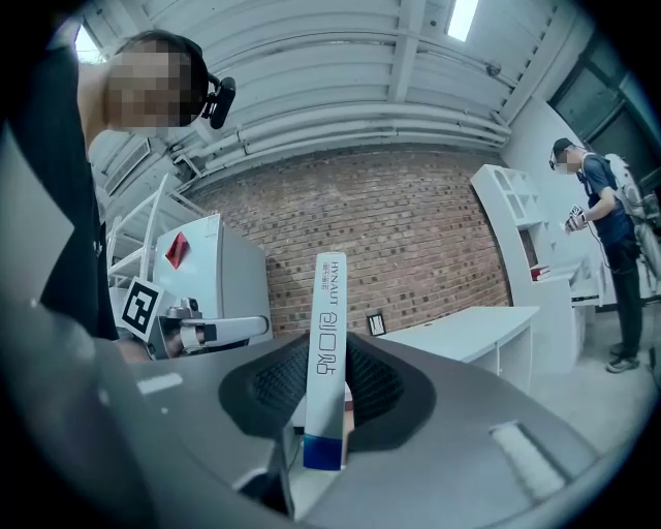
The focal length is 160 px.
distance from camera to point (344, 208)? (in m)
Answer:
~1.31 m
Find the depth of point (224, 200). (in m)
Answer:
~1.43 m
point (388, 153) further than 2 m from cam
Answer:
no
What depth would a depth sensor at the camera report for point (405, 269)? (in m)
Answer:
~1.15 m
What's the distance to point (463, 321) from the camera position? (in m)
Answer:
~0.78 m
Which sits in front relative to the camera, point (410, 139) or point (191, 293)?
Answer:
point (191, 293)
